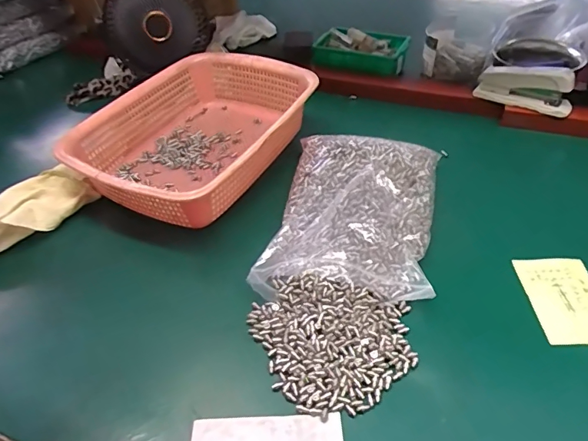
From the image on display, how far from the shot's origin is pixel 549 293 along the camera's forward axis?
0.424 meters

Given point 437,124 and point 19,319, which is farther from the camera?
point 437,124

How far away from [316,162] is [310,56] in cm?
34.7

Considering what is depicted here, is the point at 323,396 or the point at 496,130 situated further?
the point at 496,130

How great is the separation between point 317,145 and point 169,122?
0.252 m

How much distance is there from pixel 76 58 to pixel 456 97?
75.4cm

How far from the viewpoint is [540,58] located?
0.694 meters

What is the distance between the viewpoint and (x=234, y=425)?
33.9cm

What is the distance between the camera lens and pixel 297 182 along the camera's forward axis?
1.666 feet

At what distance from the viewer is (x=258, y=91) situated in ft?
2.192

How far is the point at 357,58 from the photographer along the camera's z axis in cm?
74.9

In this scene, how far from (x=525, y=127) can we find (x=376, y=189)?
0.300m

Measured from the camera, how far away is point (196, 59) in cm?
68.1

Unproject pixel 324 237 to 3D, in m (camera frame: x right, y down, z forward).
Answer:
(0.032, 0.017, 0.468)

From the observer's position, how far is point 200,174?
585mm

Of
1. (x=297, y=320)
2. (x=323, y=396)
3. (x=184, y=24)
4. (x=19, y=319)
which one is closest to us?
(x=323, y=396)

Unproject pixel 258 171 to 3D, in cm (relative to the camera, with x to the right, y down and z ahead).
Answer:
(-4.3, -5.9, 54.3)

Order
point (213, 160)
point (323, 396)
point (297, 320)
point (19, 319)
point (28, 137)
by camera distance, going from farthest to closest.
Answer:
point (28, 137) → point (213, 160) → point (19, 319) → point (297, 320) → point (323, 396)

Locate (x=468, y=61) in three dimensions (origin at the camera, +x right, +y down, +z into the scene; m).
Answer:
(0.274, -0.250, 0.709)

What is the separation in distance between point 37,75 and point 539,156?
2.977 ft

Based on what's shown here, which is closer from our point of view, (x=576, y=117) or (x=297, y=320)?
(x=297, y=320)

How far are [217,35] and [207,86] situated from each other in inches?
9.56

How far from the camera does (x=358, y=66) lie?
2.454 feet
